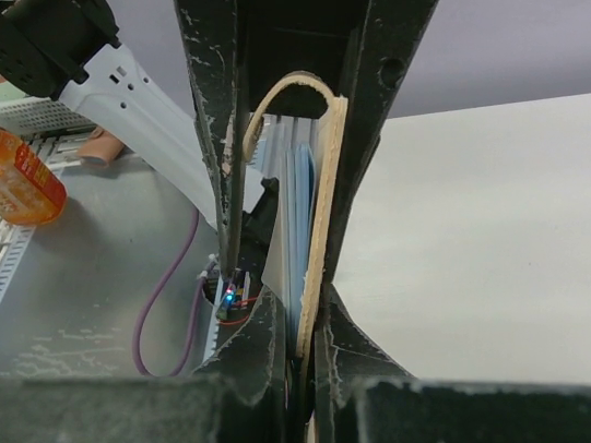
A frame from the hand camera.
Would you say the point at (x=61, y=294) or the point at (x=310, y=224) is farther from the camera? The point at (x=61, y=294)
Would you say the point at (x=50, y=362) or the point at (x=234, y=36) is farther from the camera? The point at (x=50, y=362)
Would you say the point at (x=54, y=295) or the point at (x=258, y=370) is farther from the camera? The point at (x=54, y=295)
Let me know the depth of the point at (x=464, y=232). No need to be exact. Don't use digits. Fifty-eight centimetres
